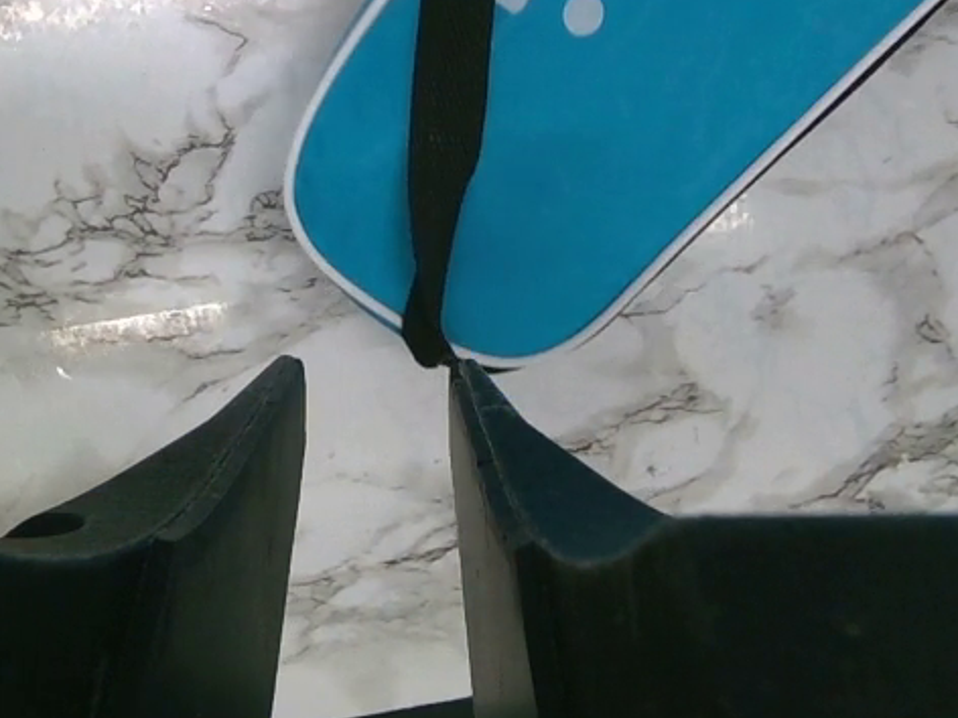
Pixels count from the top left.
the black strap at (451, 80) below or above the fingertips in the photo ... above
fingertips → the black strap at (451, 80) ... 4.0 in
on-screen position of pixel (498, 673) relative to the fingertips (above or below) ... below
